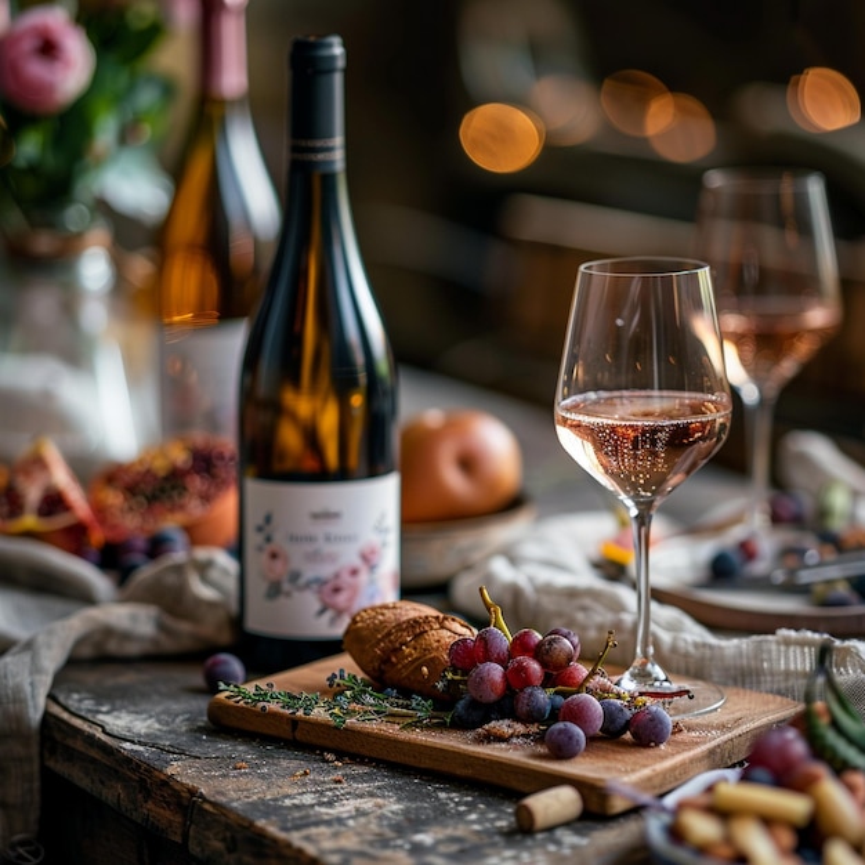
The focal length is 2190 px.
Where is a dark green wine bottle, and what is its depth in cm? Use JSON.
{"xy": [317, 406], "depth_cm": 115.3}
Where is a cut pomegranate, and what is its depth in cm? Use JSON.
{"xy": [172, 492], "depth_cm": 133.5}
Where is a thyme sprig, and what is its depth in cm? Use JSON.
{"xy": [341, 702], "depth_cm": 100.7}
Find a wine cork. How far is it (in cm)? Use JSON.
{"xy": [549, 809], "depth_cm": 88.6}
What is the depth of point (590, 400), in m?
0.97
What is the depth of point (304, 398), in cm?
115.6
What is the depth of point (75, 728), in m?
1.05
